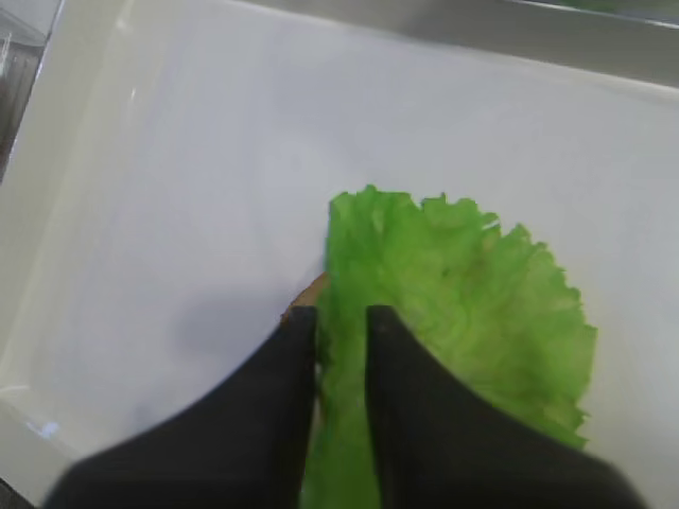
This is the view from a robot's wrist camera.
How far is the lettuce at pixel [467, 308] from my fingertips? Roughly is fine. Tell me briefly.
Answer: The straight-line distance between the gripper tips and the lettuce at pixel [467, 308] is 6cm.
